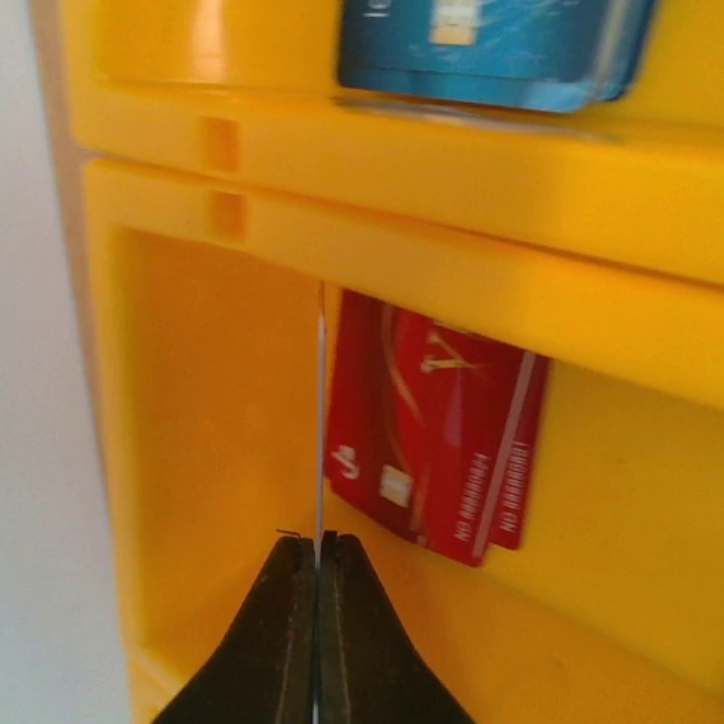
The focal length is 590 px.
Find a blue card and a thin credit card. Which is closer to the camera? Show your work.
Blue card: pixel (484, 46), depth ≈ 10.9 cm
Thin credit card: pixel (320, 408), depth ≈ 16.1 cm
Depths: 10.9 < 16.1
Answer: blue card
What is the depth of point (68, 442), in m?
0.274
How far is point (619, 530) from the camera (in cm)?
14.2
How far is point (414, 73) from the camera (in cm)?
11.9
